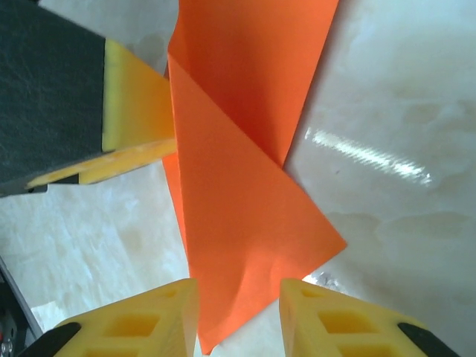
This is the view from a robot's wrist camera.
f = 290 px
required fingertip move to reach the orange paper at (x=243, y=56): 0.00 metres right, 0.07 metres up, 0.07 metres forward
